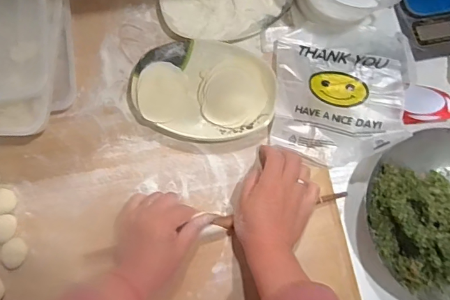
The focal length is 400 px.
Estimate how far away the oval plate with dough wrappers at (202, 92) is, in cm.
56.1
